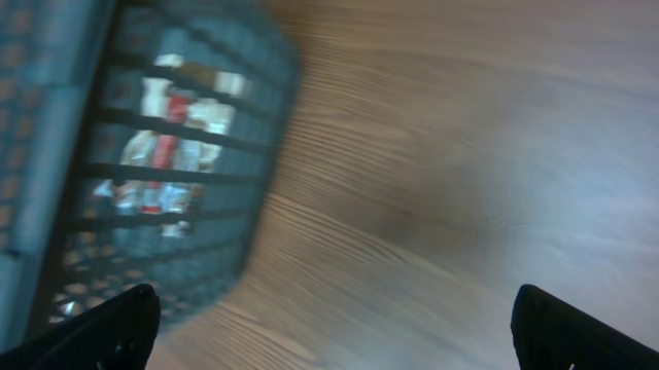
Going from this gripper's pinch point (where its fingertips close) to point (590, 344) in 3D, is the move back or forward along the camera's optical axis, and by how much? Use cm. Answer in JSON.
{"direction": "back", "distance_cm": 3.1}

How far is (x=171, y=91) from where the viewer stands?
9.23 inches

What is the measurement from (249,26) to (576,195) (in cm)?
33.3

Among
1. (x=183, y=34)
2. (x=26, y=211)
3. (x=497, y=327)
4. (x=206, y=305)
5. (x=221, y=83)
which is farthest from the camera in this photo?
(x=206, y=305)

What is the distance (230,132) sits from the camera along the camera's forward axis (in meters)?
0.31

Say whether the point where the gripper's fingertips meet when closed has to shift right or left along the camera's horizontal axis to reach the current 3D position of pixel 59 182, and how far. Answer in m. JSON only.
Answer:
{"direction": "left", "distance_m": 0.142}

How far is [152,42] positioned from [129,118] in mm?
50

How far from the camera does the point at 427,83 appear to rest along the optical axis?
0.36 metres

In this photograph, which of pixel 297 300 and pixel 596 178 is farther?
pixel 297 300

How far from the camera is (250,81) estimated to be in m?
0.32

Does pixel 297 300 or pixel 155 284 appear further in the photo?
pixel 297 300

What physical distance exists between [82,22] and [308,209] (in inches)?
11.39

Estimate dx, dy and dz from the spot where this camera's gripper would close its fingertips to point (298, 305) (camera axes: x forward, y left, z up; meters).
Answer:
(0.316, 0.039, -0.114)

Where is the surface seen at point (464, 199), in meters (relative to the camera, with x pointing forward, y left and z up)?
(0.342, -0.137, -0.014)

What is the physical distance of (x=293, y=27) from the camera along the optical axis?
0.43 m

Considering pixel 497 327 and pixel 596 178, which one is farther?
pixel 497 327

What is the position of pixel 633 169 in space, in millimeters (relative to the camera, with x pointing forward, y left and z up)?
(288, -264, 15)

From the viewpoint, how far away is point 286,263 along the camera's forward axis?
16.53 inches

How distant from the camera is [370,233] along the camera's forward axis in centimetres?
37.9

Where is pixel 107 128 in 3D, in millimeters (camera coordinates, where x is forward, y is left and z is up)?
(195, 131, 34)

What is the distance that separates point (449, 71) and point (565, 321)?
330mm

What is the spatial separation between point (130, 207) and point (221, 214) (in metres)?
0.12

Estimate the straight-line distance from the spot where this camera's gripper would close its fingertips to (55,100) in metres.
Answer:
0.17

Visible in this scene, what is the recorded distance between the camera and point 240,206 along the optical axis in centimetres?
37.6

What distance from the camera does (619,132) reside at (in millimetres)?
294

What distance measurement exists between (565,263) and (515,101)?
16.1cm

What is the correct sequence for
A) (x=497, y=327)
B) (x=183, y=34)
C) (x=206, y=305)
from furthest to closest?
(x=206, y=305) > (x=497, y=327) > (x=183, y=34)
